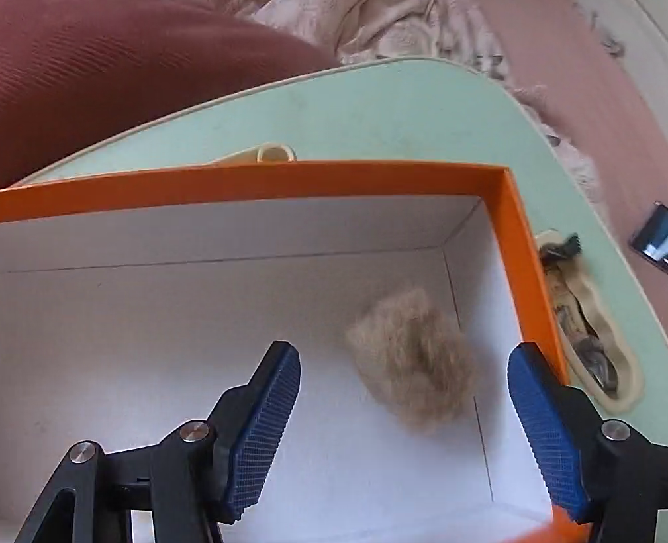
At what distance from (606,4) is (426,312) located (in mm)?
782

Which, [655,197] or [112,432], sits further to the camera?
[655,197]

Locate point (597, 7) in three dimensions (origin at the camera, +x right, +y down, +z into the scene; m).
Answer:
(0.477, -0.500, 0.528)

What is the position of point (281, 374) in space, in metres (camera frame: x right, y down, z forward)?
(-0.014, 0.027, 0.105)

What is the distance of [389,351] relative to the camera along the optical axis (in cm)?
12.6

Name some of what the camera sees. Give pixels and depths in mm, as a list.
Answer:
- tan fluff ball (414,359): 126 mm
- orange box (205,184): 118 mm

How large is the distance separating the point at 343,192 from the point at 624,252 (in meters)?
0.45

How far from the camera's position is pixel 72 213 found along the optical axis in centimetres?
12.0

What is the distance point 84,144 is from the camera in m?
0.18

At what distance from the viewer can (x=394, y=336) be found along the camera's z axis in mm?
126

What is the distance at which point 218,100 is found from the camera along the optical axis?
0.20 m

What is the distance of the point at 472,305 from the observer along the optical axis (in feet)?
0.50

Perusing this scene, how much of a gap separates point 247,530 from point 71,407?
8.8 centimetres

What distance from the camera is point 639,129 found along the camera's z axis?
1.560 feet

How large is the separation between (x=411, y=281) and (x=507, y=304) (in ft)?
0.15

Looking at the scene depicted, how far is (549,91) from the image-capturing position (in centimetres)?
45.0

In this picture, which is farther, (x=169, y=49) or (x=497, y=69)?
(x=497, y=69)
